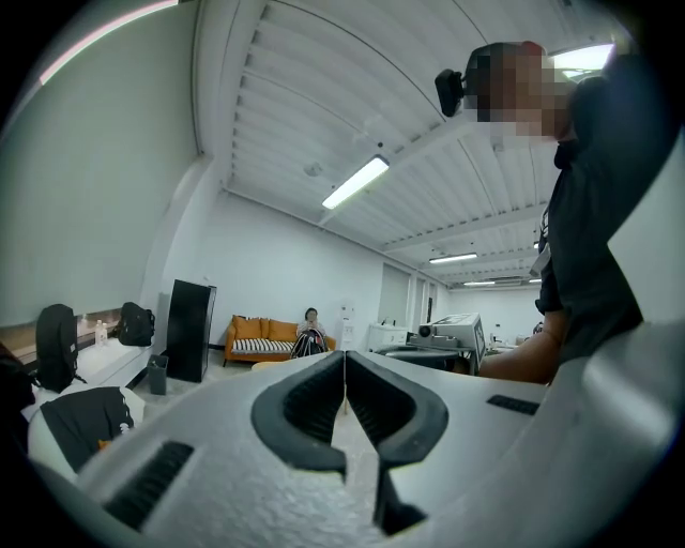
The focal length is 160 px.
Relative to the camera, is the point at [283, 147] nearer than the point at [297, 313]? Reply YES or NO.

YES.

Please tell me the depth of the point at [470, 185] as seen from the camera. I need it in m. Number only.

1.72

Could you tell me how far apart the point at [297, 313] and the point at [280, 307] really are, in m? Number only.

0.32

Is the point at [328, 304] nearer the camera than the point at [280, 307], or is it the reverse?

point at [280, 307]

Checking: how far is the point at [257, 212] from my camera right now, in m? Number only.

2.73

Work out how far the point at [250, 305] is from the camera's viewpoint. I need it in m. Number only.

2.49

